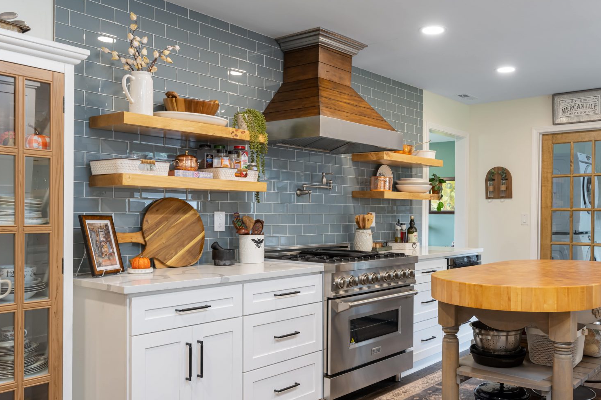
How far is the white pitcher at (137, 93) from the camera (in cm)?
278.1
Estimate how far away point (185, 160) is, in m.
3.017
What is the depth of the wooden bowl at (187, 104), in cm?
300.2
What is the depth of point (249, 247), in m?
3.334
